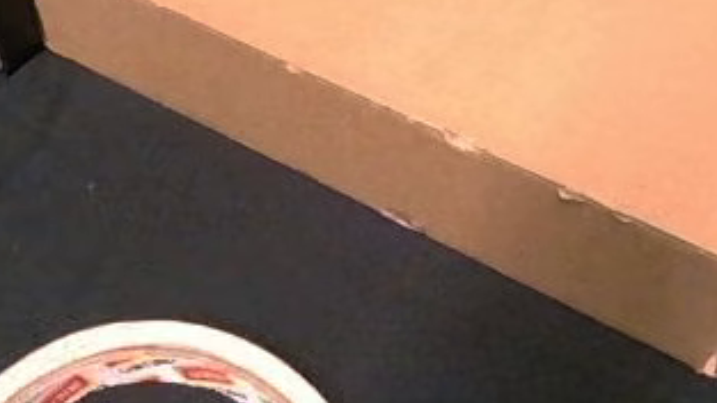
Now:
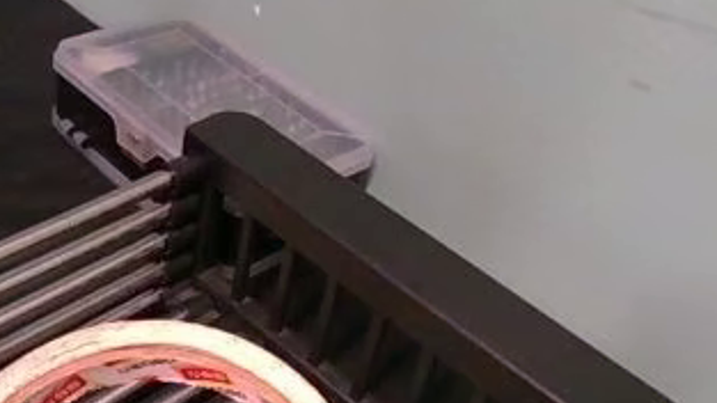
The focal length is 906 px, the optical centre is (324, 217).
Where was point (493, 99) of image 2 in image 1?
out of view
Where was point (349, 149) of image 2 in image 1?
out of view
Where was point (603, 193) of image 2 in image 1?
out of view
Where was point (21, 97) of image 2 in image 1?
out of view
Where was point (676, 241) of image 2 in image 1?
out of view
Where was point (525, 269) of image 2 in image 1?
out of view
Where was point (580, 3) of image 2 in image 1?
out of view
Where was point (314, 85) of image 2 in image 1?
out of view
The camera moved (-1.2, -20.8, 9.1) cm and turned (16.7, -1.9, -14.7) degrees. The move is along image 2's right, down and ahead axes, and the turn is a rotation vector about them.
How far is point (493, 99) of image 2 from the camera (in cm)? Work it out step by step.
Match in image 1: out of view, so can't triangulate
Estimated depth: about 38.6 cm
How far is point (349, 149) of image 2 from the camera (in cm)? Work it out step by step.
Match in image 1: out of view, so can't triangulate
Estimated depth: about 43.7 cm
